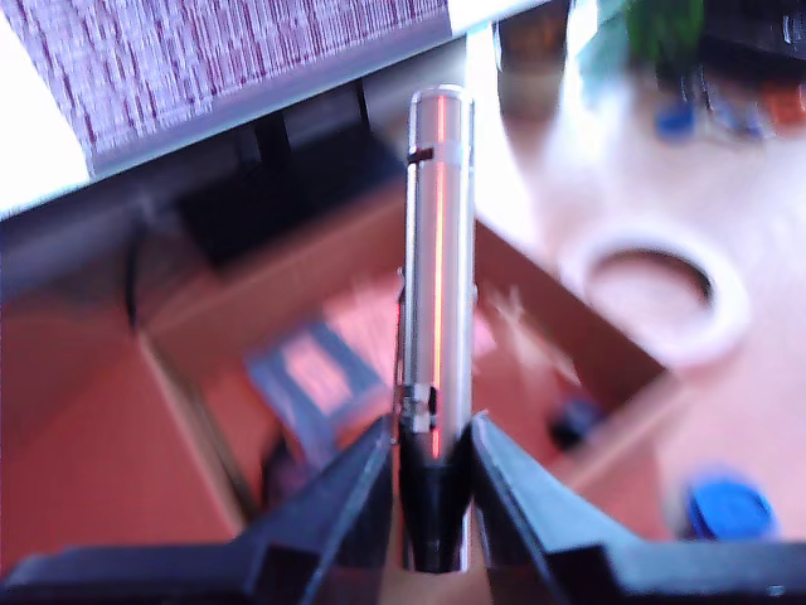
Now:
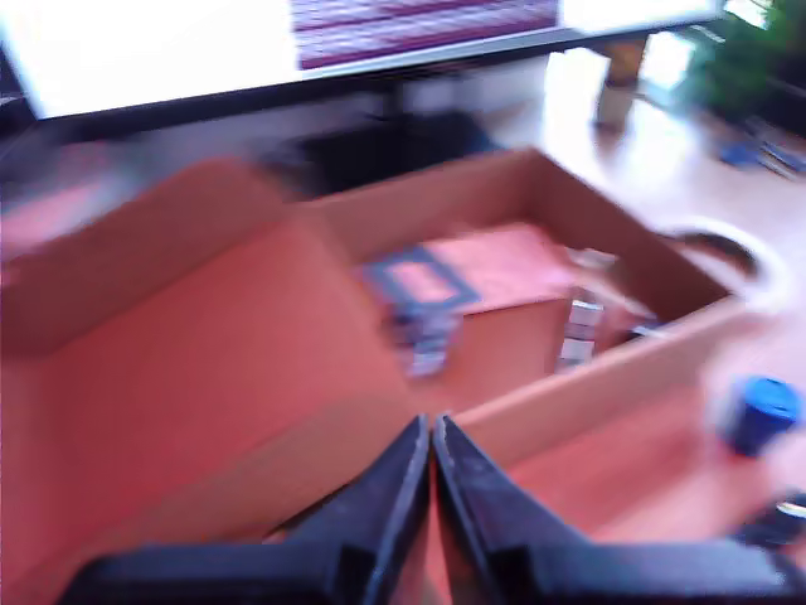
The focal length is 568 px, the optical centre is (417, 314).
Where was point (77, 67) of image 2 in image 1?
out of view
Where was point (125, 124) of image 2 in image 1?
out of view
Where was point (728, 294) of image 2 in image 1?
[665, 370]
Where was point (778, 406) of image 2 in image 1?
[740, 519]
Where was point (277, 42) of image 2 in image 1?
[61, 142]
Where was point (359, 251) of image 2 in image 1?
[239, 353]
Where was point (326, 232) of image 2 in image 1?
[187, 349]
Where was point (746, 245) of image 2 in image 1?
[690, 256]
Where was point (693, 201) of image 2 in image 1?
[627, 199]
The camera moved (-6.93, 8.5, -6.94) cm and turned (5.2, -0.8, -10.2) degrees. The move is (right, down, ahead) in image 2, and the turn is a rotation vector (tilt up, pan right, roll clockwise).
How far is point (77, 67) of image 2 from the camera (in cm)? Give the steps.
In image 1: out of view, so can't triangulate
Depth by eye: about 33.0 cm
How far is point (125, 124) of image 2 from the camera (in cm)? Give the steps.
In image 1: out of view, so can't triangulate
Depth by eye: about 36.1 cm
